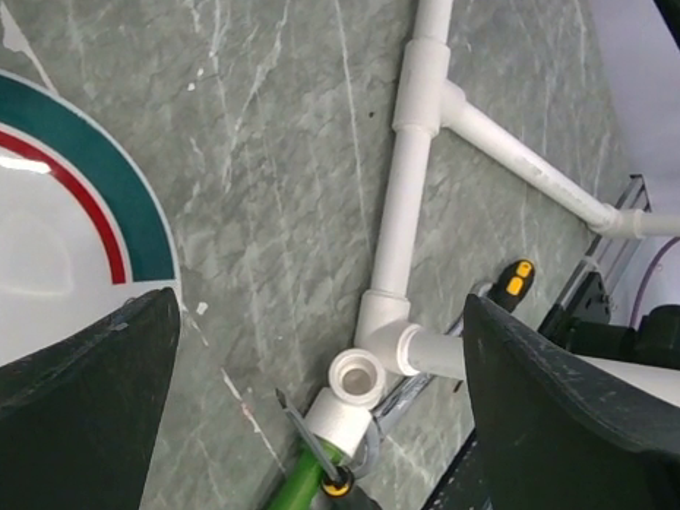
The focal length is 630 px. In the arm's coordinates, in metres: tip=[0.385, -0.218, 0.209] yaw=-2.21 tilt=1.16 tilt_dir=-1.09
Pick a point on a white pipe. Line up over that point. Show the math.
White pipe: pixel (481, 133)
Spot straight below the gripper: (41, 294)
Offset right in the picture ~ 0.325 m
Offset up in the picture ~ 0.128 m
Picture right, in the arm's axes = (cos(yaw), sin(yaw)) = (cos(-2.21), sin(-2.21)) = (-0.597, -0.803)
Picture up, in the arm's axes = (-sin(yaw), cos(yaw)) = (0.803, -0.597)
Move = offset right * picture right + offset up * picture up = 0.325 * (-0.597, -0.803) + 0.128 * (0.803, -0.597) = (-0.091, -0.337) m
New position = tip + move = (0.385, -0.218) + (-0.091, -0.337) = (0.294, -0.555) m
Distance to move = sqrt((-0.091)**2 + (-0.337)**2) = 0.349 m
Lined up already (within 0.02 m)? 0.349 >= 0.02, so no
